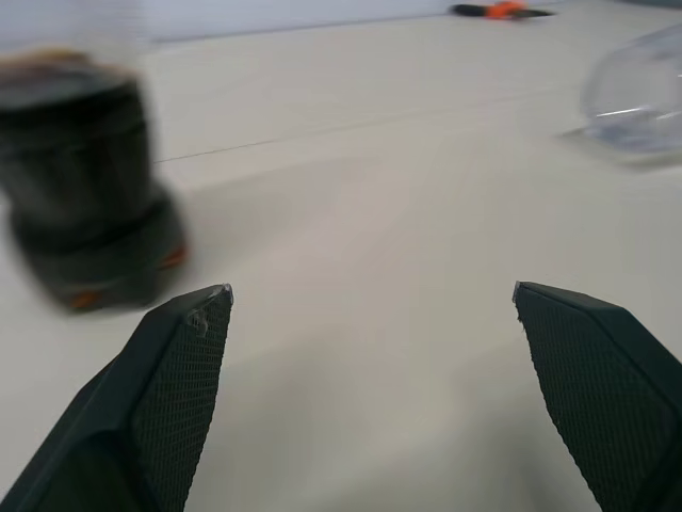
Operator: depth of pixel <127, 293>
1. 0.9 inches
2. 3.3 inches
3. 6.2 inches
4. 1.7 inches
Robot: 3
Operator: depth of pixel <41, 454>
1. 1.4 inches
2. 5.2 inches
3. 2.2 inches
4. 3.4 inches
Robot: 3
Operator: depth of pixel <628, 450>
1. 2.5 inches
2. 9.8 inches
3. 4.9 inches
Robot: 1
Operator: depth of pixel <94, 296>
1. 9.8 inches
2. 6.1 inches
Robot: 2
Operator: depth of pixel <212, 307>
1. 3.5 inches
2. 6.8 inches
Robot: 1
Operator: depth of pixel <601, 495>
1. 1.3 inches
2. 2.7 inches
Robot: 2
